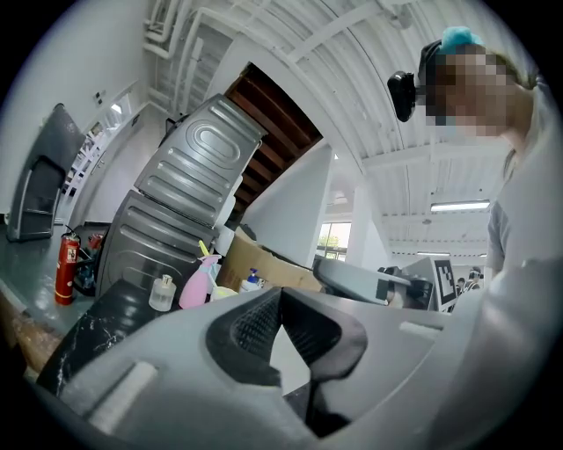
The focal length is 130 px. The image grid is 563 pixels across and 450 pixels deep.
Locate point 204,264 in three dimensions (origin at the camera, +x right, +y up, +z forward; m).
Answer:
(-0.267, -0.146, 0.413)

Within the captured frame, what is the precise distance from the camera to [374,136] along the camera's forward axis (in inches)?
55.32

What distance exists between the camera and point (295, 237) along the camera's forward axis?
141.1cm

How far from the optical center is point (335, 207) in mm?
3135

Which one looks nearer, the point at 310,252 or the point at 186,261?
the point at 186,261

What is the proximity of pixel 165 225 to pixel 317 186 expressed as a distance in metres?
1.461

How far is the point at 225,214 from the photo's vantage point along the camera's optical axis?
0.796 metres

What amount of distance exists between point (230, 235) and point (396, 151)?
2482 millimetres

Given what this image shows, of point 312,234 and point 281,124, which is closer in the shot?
point 312,234

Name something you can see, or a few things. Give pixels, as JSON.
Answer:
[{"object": "small bottle", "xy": [162, 293]}]

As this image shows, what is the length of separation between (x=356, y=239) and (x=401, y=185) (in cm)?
149.0

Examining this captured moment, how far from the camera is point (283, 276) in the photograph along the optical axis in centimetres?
66.8

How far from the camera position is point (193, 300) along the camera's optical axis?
1.164ft

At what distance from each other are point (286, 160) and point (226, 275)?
70.87 inches

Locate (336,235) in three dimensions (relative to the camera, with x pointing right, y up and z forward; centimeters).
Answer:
(151.4, -33.1, 347.7)

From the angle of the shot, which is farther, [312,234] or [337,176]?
[337,176]

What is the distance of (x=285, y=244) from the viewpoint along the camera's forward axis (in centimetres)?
146.9

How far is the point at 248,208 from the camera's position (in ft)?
8.621
